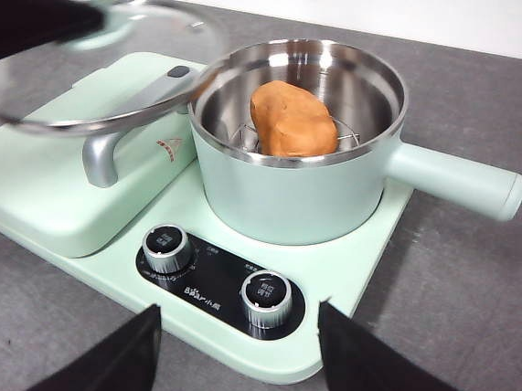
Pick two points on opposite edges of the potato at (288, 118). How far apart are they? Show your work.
Real size ≈ 6.1 cm
Edge pixels: (251, 118), (333, 118)
Size in pixels = 333 - 251 = 82 px
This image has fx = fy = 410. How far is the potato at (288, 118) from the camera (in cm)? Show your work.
Distance from the camera = focal length * real size / size in pixels = 410 * 6.1 / 82 = 30.5 cm
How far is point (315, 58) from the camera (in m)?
0.346
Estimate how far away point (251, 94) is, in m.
0.320
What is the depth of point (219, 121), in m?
0.340
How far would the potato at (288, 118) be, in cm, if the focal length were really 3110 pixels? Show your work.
Distance from the camera = focal length * real size / size in pixels = 3110 * 6.1 / 82 = 231.4 cm
